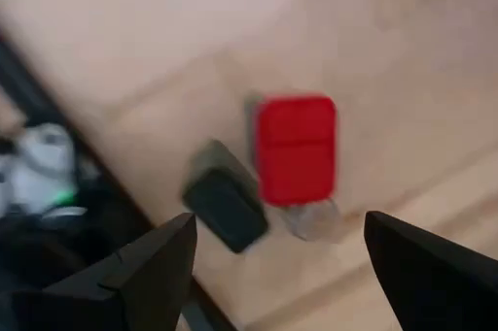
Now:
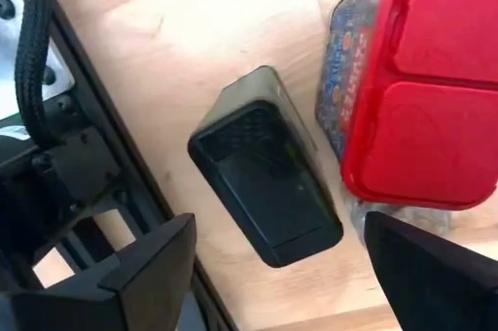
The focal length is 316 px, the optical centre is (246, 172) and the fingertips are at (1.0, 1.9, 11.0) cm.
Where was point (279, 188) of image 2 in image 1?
[231, 207]
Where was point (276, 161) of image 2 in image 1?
[227, 196]
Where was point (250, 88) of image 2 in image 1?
[206, 160]
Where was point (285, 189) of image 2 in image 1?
[234, 207]
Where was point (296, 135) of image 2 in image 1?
[233, 177]
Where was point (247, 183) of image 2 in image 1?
[216, 210]
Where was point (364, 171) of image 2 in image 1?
[272, 190]
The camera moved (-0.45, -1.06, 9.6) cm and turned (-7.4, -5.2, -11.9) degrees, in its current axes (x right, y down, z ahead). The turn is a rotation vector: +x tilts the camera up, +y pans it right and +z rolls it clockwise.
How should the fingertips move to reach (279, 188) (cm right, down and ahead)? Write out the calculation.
Match in image 1: (231, 207)
Lens distortion: small
With the camera's turn undone = (231, 207) rotated by (7.4, 5.2, 11.9) degrees = (257, 165)
Shift in y = 165 − 188 = -23 px
Pixels from centre = 165 − 172 = -7 px
Depth = (focal length × move down − pixels from centre × move ahead) / shift = (316 × (-1.06) − (-7) × 9.6) / (-23) = (-334.96 − (-67.2)) / (-23) = -267.76 / (-23) = 11.6 cm
Right of the camera = (x − centre x) × depth / focal length = (279 − 246) × 11.6 / 316 = 1.2 cm
Down from the camera = (y − centre y) × depth / focal length = (188 − 172) × 11.6 / 316 = 0.6 cm
From the fingertips = (right, down, depth) − fingertips = (1.2, 0.6, 11.6) − (1.0, 1.9, 11.0) = (0.2, -1.3, 0.6) cm
Would the fingertips close on that exact spot? maybe
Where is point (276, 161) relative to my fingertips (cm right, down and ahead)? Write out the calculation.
Match in image 1: (227, 196)
Lens distortion: small
With the camera's turn undone = (227, 196) rotated by (7.4, 5.2, 11.9) degrees = (255, 154)
Shift in x = 255 − 276 = -21 px
Pixels from centre = 255 − 246 = 9 px
Depth = (focal length × move right − pixels from centre × move ahead) / shift = (316 × (-0.45) − 9 × 9.6) / (-21) = (-142.2 − 86.4) / (-21) = -228.6 / (-21) = 10.9 cm
Right of the camera = (x − centre x) × depth / focal length = (276 − 246) × 10.9 / 316 = 1.0 cm
Down from the camera = (y − centre y) × depth / focal length = (161 − 172) × 10.9 / 316 = -0.4 cm
From the fingertips = (right, down, depth) − fingertips = (1.0, -0.4, 10.9) − (1.0, 1.9, 11.0) = (0.0, -2.3, -0.1) cm
Would the fingertips close on that exact spot? no
